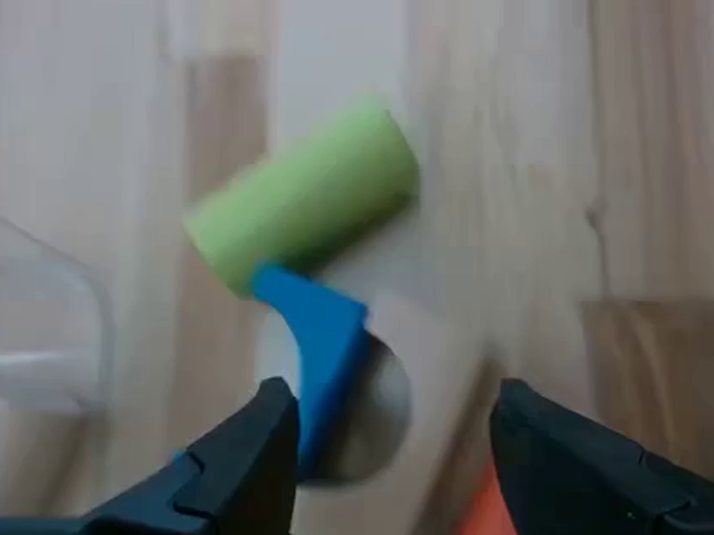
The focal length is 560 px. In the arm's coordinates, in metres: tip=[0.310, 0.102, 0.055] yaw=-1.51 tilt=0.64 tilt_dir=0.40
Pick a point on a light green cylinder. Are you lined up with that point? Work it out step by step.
Light green cylinder: pixel (303, 190)
Spot straight below the gripper: (406, 416)
Gap right in the image ~ -0.025 m
Gap up in the image ~ 0.058 m
Image right, in the arm's axes = (cos(yaw), sin(yaw)) = (cos(-1.51), sin(-1.51)) = (0.061, -0.998)
Image up, in the arm's axes = (-sin(yaw), cos(yaw)) = (0.998, 0.061)
Move = gap right * image right + gap up * image up = -0.025 * (0.061, -0.998) + 0.058 * (0.998, 0.061) = (0.056, 0.028) m
Target = tip + move = (0.310, 0.102) + (0.056, 0.028) = (0.366, 0.130) m
Distance to move = sqrt(0.056**2 + 0.028**2) = 0.063 m
Lined up (within 0.02 m)? 0.063 >= 0.02, so no
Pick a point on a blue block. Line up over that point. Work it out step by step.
Blue block: pixel (321, 351)
Spot straight below the gripper: (406, 416)
Gap right in the image ~ -0.019 m
Gap up in the image ~ 0.015 m
Image right, in the arm's axes = (cos(yaw), sin(yaw)) = (cos(-1.51), sin(-1.51)) = (0.061, -0.998)
Image up, in the arm's axes = (-sin(yaw), cos(yaw)) = (0.998, 0.061)
Move = gap right * image right + gap up * image up = -0.019 * (0.061, -0.998) + 0.015 * (0.998, 0.061) = (0.014, 0.020) m
Target = tip + move = (0.310, 0.102) + (0.014, 0.020) = (0.324, 0.122) m
Distance to move = sqrt(0.014**2 + 0.020**2) = 0.024 m
Lined up before moving (within 0.02 m)? 0.024 >= 0.02, so no
